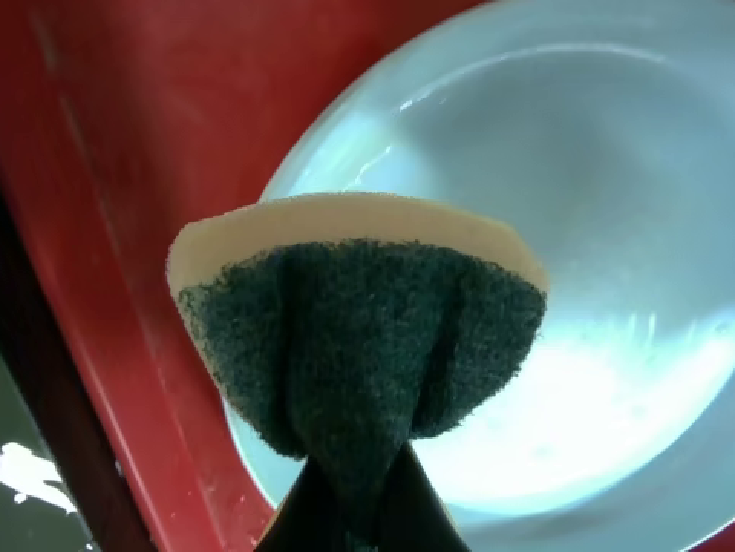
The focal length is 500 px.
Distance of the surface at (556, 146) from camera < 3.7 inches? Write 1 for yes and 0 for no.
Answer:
0
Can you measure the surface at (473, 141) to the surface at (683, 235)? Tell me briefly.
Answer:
Looks like 2.8 inches.
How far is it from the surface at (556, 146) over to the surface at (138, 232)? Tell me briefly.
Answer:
I'd say 4.5 inches.
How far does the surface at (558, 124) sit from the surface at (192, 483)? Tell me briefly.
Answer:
Straight line: 6.2 inches.
